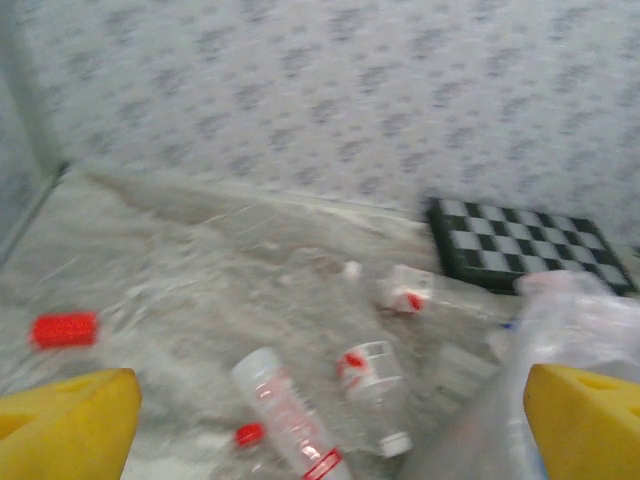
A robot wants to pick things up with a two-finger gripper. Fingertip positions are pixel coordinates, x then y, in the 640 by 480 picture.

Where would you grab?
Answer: [[35, 366], [96, 309]]

